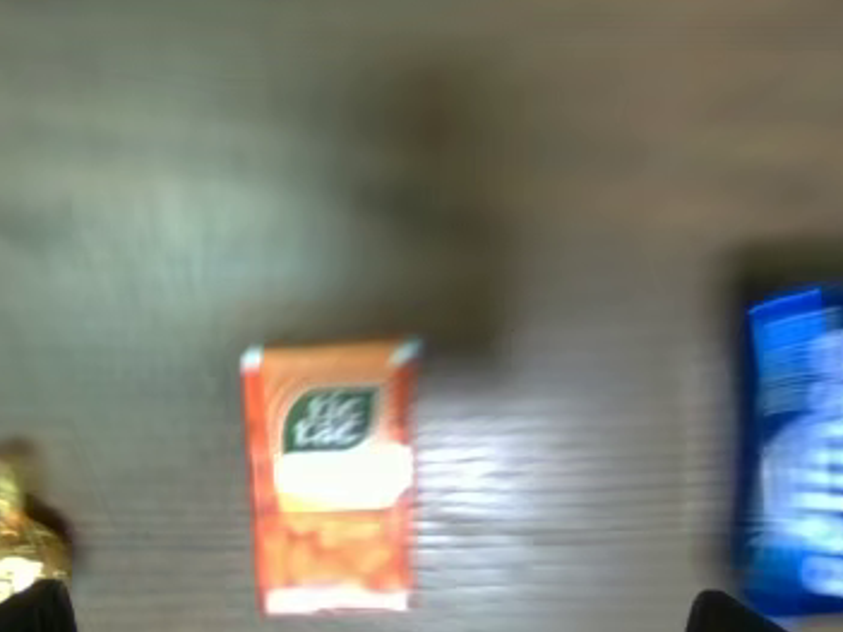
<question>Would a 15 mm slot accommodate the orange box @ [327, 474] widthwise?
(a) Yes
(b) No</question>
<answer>b</answer>
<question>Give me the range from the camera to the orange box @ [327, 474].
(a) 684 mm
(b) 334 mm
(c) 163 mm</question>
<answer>c</answer>
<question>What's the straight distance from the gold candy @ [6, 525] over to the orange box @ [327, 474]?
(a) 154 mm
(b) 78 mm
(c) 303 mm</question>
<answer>b</answer>
